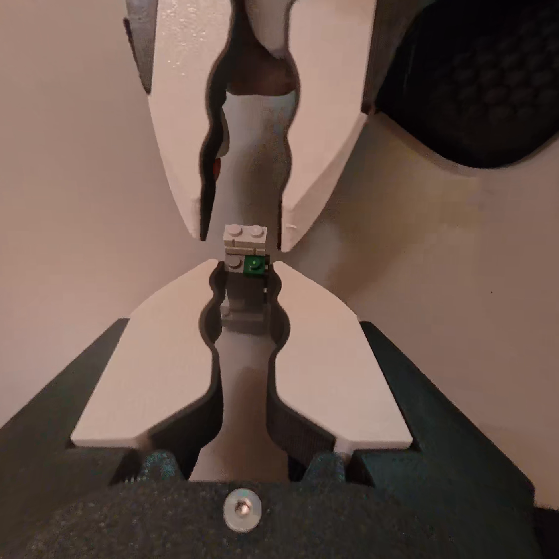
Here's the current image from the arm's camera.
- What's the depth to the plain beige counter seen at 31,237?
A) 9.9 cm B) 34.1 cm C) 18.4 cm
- C
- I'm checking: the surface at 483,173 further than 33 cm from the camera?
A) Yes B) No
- B
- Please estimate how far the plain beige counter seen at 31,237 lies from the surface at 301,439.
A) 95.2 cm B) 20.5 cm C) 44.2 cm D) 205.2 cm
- B
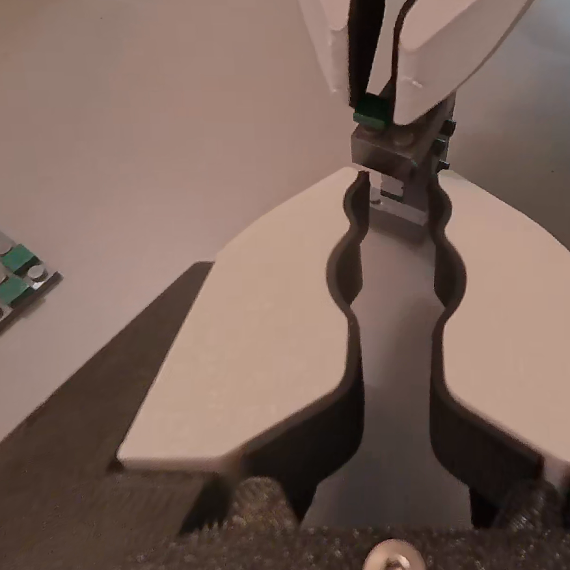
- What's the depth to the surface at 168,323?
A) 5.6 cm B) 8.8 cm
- B
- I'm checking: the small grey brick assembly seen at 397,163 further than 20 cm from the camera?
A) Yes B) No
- B
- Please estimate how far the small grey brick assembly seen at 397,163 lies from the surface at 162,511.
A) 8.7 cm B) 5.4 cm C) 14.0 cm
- A
